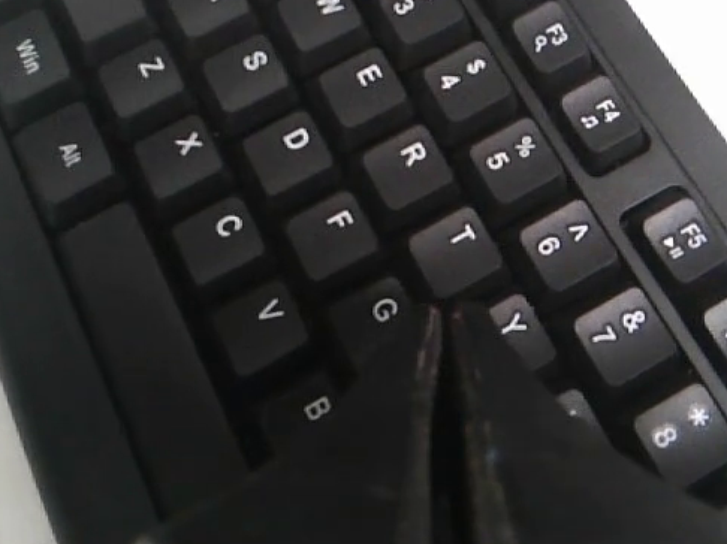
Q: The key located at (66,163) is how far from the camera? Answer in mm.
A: I'd say 146 mm.
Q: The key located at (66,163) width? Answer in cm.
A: 1.6 cm wide.
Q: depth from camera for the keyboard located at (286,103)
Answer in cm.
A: Somewhere near 14.8 cm.
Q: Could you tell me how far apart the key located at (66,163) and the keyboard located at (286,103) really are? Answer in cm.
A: 4.4 cm
